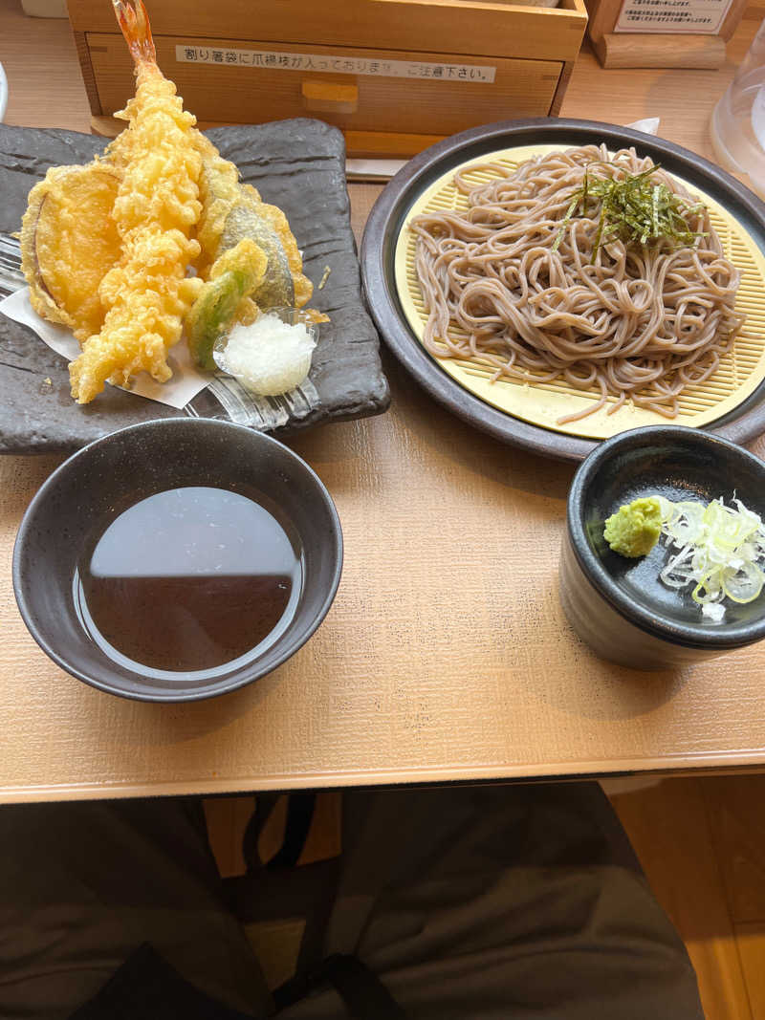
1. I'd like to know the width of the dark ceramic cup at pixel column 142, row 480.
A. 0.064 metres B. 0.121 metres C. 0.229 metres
B
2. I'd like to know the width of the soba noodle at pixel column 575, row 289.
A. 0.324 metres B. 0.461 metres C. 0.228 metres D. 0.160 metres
D
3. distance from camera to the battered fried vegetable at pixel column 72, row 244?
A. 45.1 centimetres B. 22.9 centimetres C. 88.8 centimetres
A
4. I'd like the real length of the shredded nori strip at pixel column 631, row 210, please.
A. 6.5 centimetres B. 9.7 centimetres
A
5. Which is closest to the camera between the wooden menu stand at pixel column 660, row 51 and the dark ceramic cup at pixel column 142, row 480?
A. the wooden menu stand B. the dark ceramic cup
B
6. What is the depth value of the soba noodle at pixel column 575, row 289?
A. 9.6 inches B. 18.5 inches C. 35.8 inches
B
